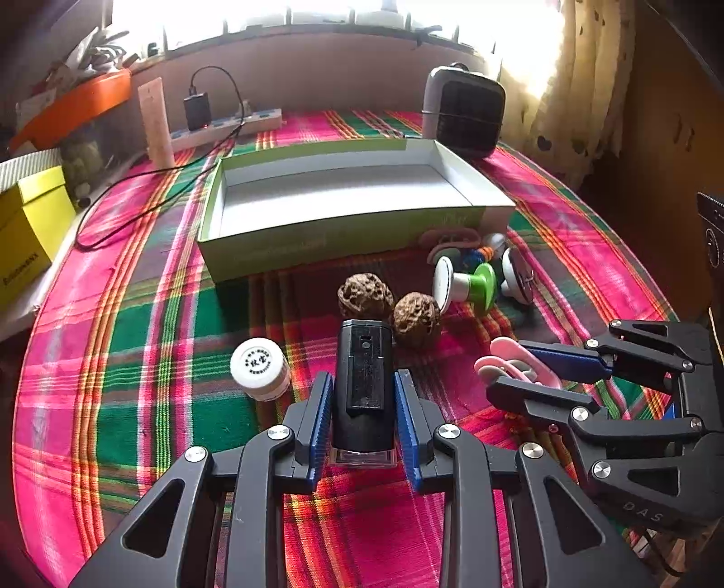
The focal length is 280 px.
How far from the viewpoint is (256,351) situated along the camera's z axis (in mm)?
123

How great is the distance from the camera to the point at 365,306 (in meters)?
0.139

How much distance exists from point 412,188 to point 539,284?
0.152 m

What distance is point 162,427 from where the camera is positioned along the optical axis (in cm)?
10.9

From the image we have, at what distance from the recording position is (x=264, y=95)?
447 millimetres

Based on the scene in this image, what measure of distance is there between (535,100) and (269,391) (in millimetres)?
908

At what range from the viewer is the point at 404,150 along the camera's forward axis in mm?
278

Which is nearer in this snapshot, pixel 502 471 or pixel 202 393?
pixel 502 471

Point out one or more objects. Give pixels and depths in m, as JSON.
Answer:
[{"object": "plaid tablecloth", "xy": [135, 362], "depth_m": 0.129}, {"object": "green-and-white spool", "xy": [466, 283], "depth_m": 0.151}, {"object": "open cardboard box", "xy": [344, 235], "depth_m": 0.173}, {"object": "white-capped bottle", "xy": [260, 369], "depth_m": 0.118}]

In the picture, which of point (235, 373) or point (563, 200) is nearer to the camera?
point (235, 373)

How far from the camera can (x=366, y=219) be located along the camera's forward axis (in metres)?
0.168

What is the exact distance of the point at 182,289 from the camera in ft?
0.541

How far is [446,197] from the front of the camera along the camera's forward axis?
0.254 metres

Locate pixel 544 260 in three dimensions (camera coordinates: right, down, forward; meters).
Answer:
(0.165, -0.043, 0.212)

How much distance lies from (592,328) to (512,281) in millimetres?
98

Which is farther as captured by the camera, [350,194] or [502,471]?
[350,194]

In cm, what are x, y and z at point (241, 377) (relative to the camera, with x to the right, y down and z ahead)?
(-5.4, 3.2, 11.4)

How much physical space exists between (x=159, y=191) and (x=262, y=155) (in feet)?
0.493
